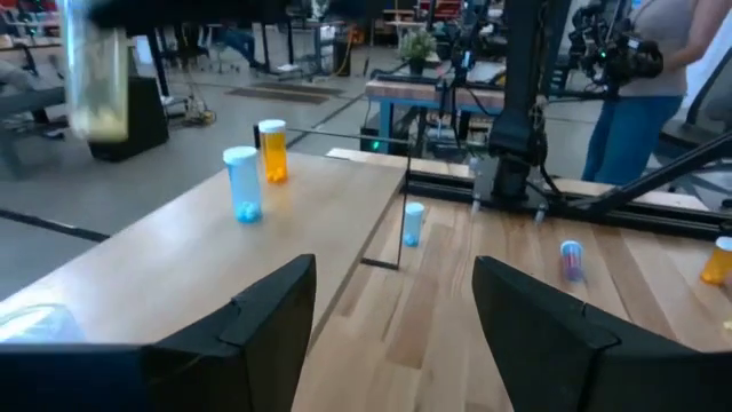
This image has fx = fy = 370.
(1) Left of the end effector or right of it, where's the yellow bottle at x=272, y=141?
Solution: Left, that's it.
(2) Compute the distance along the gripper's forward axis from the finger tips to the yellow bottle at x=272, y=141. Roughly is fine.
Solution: 0.28 m in the pointing direction.
